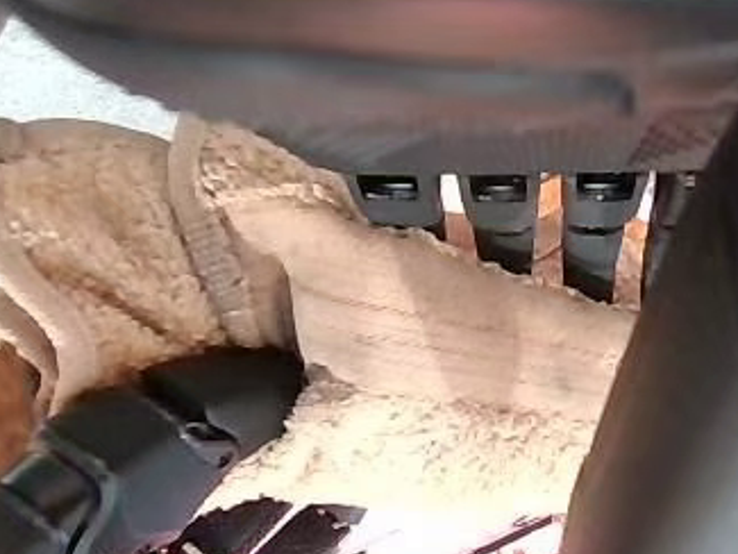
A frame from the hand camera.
Q: Looking at this photo, what's the depth of the point at (x=652, y=487)? [centimetres] Answer in a sentence.
A: The image puts the point at (x=652, y=487) at a depth of 5.9 centimetres.
Q: Looking at this photo, what's the depth of the point at (x=284, y=246)? [centimetres] Answer in a sentence.
A: The image puts the point at (x=284, y=246) at a depth of 13.1 centimetres.
Q: Looking at this photo, what's the depth of the point at (x=582, y=76)? [centimetres] Answer in a sentence.
A: The image puts the point at (x=582, y=76) at a depth of 6.5 centimetres.
